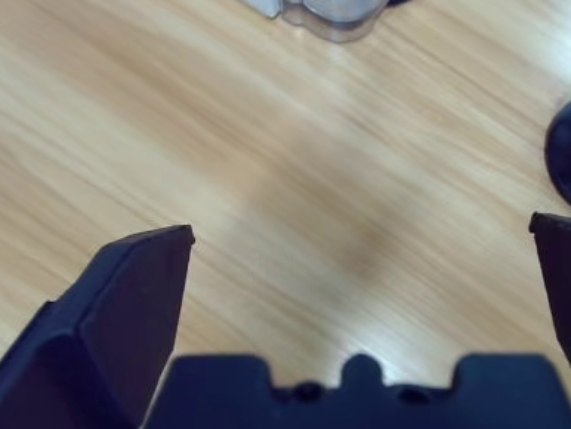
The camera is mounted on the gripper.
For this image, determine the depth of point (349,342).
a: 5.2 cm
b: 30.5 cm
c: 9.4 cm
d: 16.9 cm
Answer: b
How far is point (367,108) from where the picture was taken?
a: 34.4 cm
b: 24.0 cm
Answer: a
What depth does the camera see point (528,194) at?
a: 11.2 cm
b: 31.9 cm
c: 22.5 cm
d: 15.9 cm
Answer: b
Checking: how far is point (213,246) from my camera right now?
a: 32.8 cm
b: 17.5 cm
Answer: a
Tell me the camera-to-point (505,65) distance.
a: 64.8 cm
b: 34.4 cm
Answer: b
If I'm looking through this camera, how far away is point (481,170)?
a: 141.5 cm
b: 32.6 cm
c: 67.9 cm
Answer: b
